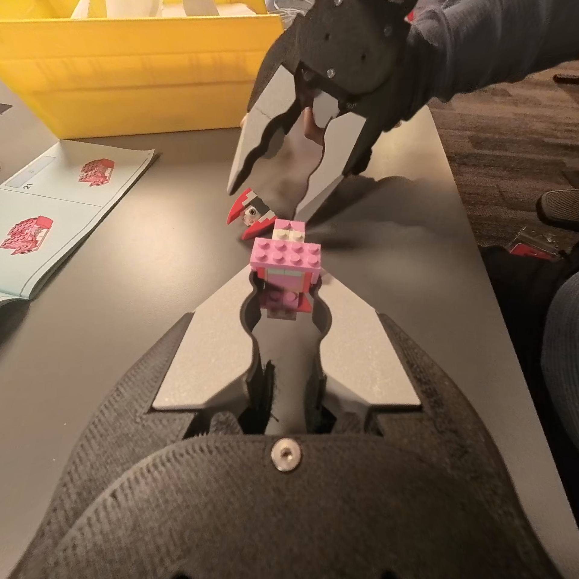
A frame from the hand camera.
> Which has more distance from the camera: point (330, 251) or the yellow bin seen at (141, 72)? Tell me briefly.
It would be the yellow bin seen at (141, 72).
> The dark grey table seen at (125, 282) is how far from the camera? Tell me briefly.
Estimated at 192 millimeters.
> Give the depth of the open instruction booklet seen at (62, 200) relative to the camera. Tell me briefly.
Looks like 236 millimeters.
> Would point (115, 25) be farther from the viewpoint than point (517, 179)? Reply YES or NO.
NO.
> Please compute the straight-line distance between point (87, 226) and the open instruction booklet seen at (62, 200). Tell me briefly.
I'd say 51 millimeters.
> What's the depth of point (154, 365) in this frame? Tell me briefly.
Approximately 73 millimeters.
